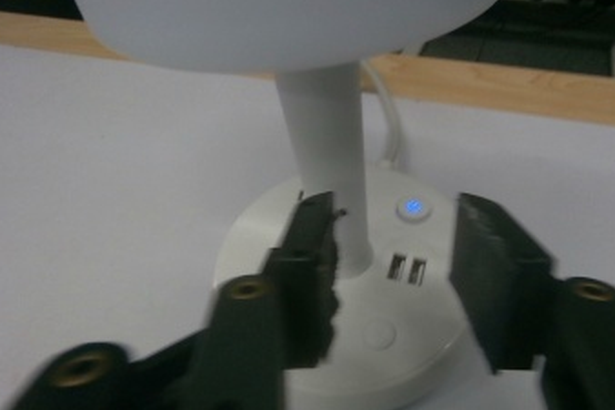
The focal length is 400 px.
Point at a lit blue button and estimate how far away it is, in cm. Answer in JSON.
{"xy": [412, 206], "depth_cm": 18.5}
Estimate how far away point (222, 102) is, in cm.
30.4
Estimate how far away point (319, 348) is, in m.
0.081
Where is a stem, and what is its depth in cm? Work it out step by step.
Position in the image: (330, 161)
Edges: (300, 173), (365, 168)
Span in the image = sqrt((365 - 300)^2 + (173 - 168)^2) = 65 px
Physical span ≈ 2.1 cm
Depth = focal length * physical span / span in the image = 400 * 2.1 / 65 = 12.9 cm
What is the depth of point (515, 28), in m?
1.563
